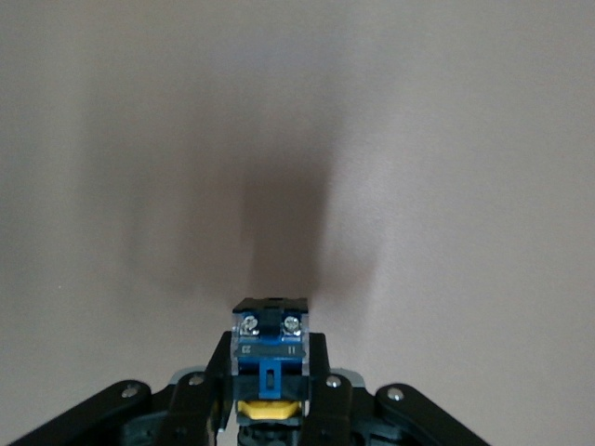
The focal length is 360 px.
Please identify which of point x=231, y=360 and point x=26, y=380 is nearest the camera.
point x=231, y=360
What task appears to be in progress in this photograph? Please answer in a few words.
Holding a small blue component
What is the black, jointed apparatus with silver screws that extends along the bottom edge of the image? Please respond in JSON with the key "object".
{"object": "gripper"}
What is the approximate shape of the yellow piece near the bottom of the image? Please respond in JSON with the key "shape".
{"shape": "rectangular"}
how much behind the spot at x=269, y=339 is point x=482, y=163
0.061 m
